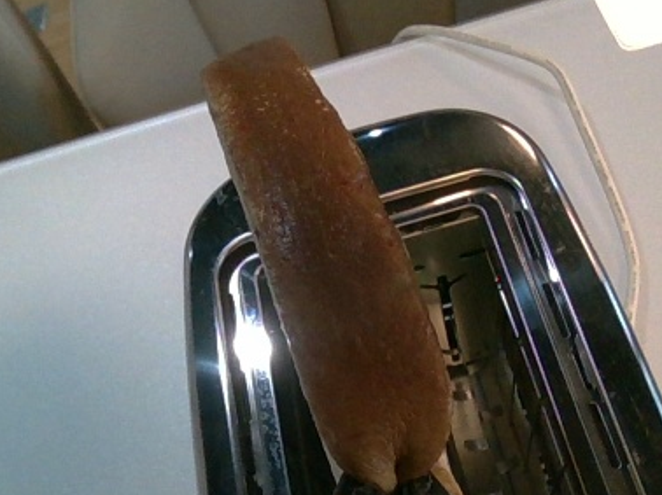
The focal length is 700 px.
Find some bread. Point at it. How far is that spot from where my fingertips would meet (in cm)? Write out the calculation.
Where the fingertips would meet: pixel (383, 479), depth ≈ 10.0 cm
Bread: pixel (358, 331), depth ≈ 9.7 cm
Ahead = object depth - fingertip depth = 9.7 - 10.0 = -0.3 cm
Right of the fingertips ≈ -0.4 cm
Down from the fingertips ≈ -2.1 cm
Straight-line distance = sqrt(ahead^2 + right^2 + down^2) = sqrt((-0.3)^2 + (-0.4)^2 + (-2.1)^2) = 2.2 cm
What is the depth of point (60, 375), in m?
0.51
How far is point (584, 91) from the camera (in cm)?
51.7
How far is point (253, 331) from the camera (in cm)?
26.6
